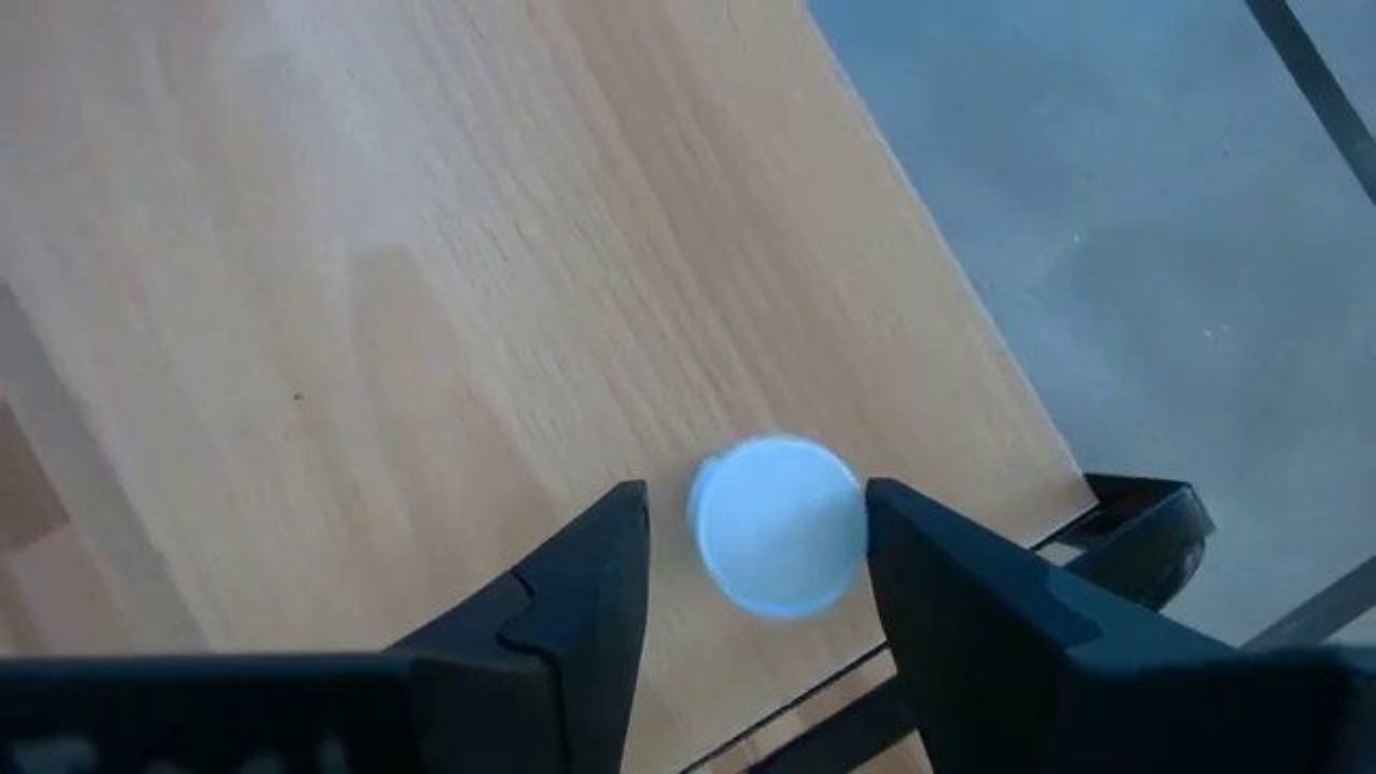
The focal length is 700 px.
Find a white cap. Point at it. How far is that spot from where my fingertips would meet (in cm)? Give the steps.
Where the fingertips would meet: at (770, 505), depth ≈ 10.9 cm
White cap: at (777, 502), depth ≈ 10.3 cm
Ahead = object depth − fingertip depth = 10.3 − 10.9 = -0.6 cm
Right of the fingertips ≈ 0.0 cm
Down from the fingertips ≈ -0.2 cm
Distance = √(ahead² + right² + down²) = √((-0.6)² + 0.0² + (-0.2)²) = 0.6 cm
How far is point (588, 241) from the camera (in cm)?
16.6
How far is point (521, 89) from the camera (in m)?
0.167
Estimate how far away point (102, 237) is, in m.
0.157
